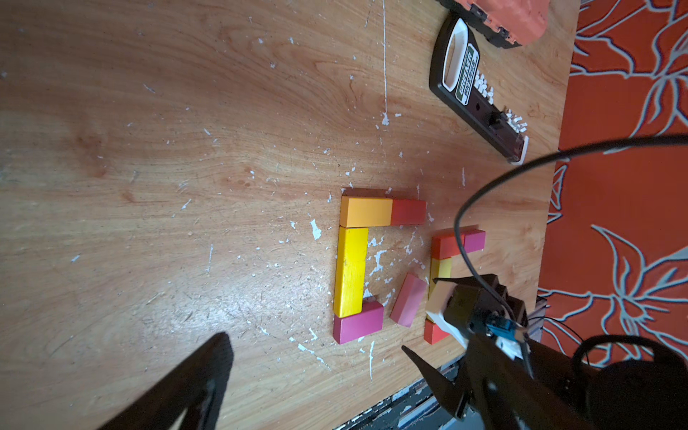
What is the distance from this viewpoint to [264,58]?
7.73 inches

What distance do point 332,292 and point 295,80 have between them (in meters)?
0.201

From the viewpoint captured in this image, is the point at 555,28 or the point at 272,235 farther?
the point at 555,28

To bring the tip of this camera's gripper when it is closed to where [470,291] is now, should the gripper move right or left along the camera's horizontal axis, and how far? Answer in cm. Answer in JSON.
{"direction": "right", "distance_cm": 10.6}

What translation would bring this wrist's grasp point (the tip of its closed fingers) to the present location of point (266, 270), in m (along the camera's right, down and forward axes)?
(-0.074, 0.002, 0.123)

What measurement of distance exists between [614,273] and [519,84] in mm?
485

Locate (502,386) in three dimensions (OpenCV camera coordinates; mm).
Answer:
(46, 50, 72)

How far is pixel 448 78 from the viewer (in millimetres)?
303

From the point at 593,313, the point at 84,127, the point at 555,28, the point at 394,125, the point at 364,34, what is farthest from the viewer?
the point at 593,313

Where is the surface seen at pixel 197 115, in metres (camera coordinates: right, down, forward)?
(-0.110, -0.063, 0.176)

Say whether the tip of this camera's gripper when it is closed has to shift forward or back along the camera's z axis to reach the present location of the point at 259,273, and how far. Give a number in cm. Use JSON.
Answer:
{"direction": "forward", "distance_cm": 12.0}

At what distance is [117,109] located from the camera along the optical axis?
6.01 inches

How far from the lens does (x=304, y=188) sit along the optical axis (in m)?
0.229

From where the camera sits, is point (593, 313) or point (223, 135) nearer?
point (223, 135)

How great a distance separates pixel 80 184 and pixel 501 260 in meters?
0.580

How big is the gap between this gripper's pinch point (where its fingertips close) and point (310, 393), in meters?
0.220

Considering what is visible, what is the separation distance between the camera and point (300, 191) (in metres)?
0.227

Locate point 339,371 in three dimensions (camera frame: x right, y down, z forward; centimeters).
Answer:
(-0.9, 17.8, 28.2)

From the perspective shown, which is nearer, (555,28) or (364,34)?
(364,34)

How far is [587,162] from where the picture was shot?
0.588 m

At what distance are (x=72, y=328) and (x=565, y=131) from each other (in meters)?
0.909

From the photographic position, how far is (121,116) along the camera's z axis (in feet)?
0.505

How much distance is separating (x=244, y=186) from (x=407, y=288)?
0.233 metres

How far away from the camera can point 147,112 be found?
0.160 metres

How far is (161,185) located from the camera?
6.66 inches

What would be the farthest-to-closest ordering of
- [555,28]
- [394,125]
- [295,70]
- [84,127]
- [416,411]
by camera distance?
[555,28] > [416,411] > [394,125] > [295,70] > [84,127]

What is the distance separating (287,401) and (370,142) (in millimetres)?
269
